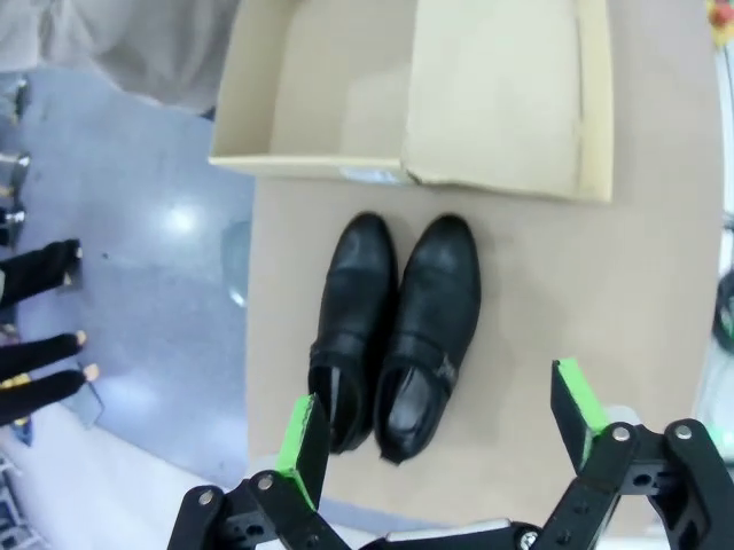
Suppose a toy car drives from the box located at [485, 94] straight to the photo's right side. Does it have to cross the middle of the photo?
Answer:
no
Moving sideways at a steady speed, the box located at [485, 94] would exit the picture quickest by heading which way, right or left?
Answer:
right
